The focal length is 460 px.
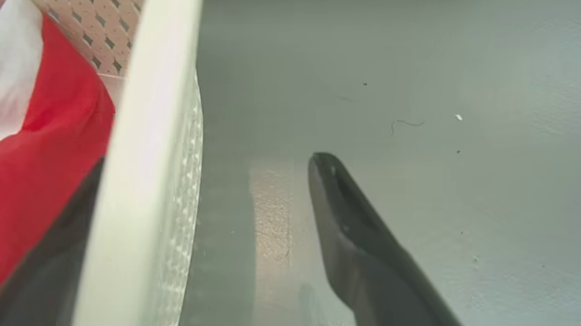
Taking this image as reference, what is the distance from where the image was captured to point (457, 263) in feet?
0.714

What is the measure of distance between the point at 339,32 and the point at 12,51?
0.538 feet

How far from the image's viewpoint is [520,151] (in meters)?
0.235

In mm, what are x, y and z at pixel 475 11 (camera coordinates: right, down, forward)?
(99, -82, 261)

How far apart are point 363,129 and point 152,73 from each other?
0.174 meters

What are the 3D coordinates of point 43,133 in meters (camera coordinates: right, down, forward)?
(-0.101, -0.012, 0.178)

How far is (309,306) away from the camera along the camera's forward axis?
211mm

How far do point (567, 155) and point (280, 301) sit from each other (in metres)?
0.153

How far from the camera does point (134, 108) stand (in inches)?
2.91

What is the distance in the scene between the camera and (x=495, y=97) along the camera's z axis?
0.802 feet

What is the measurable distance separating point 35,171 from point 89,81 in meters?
0.052

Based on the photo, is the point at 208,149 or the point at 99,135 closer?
the point at 99,135

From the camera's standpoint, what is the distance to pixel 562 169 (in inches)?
9.14

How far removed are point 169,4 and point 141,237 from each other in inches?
1.69

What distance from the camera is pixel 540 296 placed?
0.213 meters

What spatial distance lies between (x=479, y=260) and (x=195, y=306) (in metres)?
0.130

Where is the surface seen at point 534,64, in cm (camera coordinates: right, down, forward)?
(12.4, -5.1, 25.1)

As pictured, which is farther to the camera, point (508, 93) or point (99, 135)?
point (508, 93)

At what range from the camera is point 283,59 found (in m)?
0.251

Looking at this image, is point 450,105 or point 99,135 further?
point 450,105

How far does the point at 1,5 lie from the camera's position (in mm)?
193
